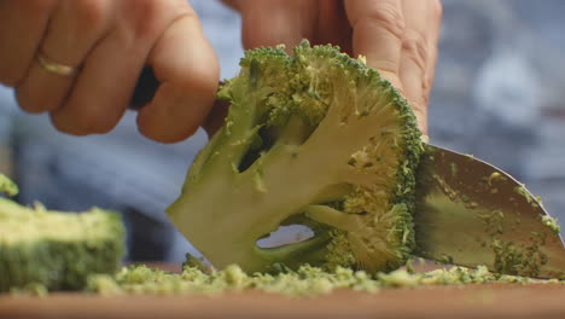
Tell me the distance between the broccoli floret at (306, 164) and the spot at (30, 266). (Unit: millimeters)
144
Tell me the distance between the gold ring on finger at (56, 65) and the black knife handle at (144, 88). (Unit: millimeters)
43
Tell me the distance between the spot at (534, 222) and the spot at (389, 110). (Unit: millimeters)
75
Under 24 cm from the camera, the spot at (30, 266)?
nope
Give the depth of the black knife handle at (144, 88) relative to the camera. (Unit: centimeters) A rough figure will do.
46
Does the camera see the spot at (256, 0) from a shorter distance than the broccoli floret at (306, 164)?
nope
